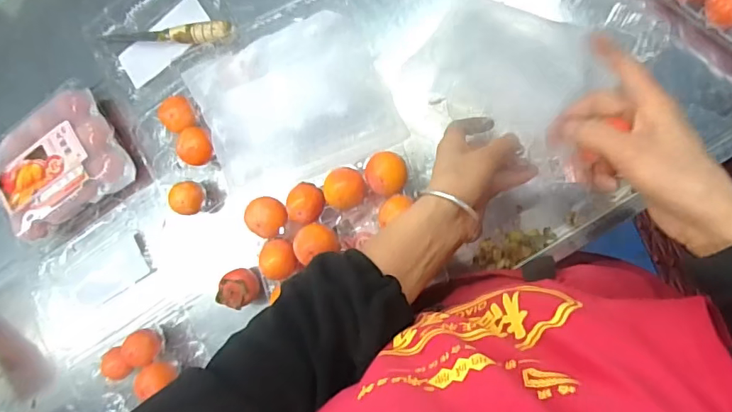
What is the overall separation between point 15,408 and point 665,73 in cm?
94.2

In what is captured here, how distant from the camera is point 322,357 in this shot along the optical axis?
13.14 inches

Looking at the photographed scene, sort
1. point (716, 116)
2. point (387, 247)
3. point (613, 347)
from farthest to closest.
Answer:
1. point (716, 116)
2. point (387, 247)
3. point (613, 347)

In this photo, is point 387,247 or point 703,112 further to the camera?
point 703,112

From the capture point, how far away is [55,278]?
69.6cm

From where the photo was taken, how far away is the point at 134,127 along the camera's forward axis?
66.3 cm

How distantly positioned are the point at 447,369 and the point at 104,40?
0.662m

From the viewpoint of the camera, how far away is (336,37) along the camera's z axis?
46.3 cm

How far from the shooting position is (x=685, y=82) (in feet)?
1.642

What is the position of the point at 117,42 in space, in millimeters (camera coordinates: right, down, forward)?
(-346, -229, 682)

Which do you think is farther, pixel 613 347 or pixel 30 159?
pixel 30 159

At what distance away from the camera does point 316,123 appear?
1.663 feet

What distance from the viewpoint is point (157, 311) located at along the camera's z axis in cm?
65.5

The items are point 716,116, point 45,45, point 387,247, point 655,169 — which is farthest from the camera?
point 45,45

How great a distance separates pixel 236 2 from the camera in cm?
62.3

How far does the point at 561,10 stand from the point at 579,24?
2.4 cm

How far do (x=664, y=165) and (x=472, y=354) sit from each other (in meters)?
0.180

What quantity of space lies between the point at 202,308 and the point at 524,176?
0.428 meters

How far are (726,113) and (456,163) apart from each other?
301 millimetres

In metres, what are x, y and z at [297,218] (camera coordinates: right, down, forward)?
(-0.071, 0.012, 0.508)

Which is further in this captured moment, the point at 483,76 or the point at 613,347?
the point at 483,76

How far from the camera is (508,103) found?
523 mm

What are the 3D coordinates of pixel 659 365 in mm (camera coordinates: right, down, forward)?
(134, 73, 221)
